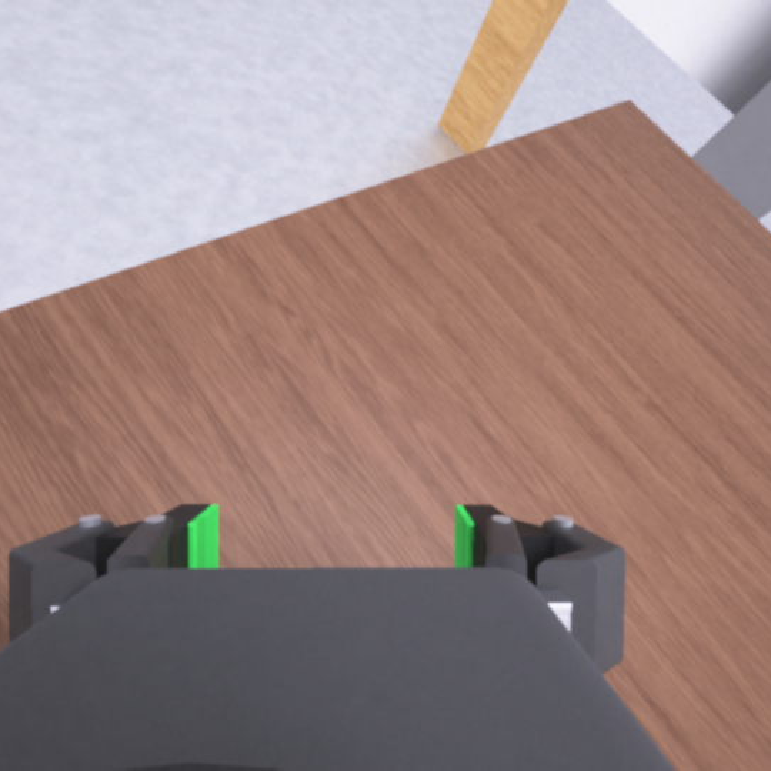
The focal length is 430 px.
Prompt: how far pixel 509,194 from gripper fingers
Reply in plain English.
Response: Around 17.5 inches to pixel 509,194.

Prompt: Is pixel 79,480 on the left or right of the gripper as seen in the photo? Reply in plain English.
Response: My answer: left.

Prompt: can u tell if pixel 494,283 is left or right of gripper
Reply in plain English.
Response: That's right.

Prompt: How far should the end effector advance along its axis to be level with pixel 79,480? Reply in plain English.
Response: That'd be 4.2 inches.

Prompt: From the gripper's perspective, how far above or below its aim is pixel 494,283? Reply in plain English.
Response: Should be 5.2 inches up.

